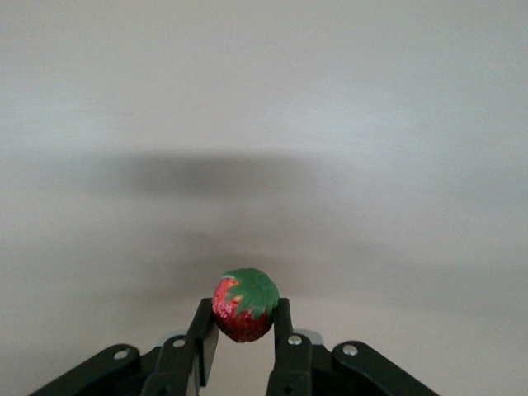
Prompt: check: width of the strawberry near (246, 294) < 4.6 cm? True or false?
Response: true

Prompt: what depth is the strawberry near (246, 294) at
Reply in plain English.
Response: Along the camera's viewing axis, the strawberry near (246, 294) is 13.5 cm out.

